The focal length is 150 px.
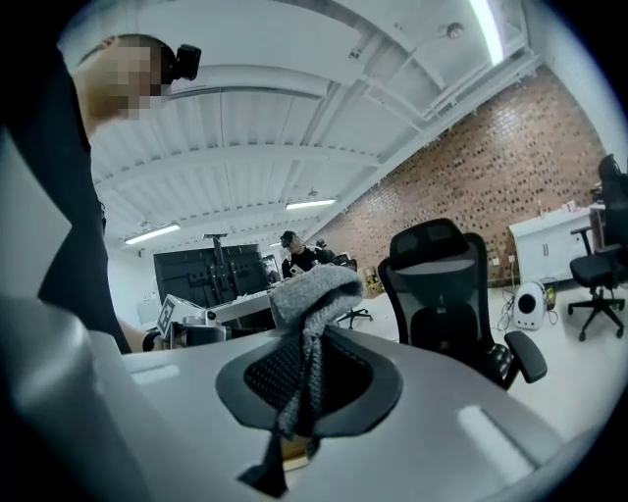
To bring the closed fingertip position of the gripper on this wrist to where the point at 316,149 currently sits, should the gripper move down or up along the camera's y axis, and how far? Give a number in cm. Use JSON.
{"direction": "up", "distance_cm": 159.4}

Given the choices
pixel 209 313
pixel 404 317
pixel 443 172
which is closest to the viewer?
pixel 209 313

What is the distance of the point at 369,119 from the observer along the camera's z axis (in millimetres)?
1617

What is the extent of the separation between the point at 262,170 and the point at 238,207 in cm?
120.2

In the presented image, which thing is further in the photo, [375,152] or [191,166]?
[375,152]

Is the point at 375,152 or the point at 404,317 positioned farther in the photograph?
the point at 375,152

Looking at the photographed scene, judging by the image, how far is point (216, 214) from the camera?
275.8 cm

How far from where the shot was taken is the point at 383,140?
6.980 ft

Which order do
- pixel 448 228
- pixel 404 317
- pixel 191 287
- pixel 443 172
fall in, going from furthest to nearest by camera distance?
pixel 443 172, pixel 191 287, pixel 404 317, pixel 448 228

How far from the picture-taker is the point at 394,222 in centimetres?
272.8

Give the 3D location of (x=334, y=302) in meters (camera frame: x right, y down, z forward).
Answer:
(0.013, 0.036, 0.101)

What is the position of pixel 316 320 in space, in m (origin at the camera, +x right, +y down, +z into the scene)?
(0.001, 0.047, 0.097)

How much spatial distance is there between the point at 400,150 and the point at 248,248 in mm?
2963

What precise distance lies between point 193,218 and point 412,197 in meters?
4.26

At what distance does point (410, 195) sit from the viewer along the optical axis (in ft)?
7.57

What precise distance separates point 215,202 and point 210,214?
435 millimetres

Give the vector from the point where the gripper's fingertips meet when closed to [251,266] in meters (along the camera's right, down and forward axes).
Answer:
(-0.704, 0.111, 1.469)

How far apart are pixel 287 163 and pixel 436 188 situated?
2.40 m

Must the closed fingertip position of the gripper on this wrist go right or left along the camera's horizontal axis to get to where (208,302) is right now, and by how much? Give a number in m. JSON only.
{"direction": "left", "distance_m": 0.982}

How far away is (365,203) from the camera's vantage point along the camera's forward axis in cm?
329.0

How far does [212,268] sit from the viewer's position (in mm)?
1227

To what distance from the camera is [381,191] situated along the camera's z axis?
284.5 centimetres

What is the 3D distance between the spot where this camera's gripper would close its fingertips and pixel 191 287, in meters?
1.52

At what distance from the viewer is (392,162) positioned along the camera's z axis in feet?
7.85

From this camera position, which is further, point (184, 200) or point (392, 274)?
point (184, 200)

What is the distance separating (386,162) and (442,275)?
9.339ft

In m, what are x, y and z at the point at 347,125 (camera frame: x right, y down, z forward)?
(0.453, -1.763, 1.696)
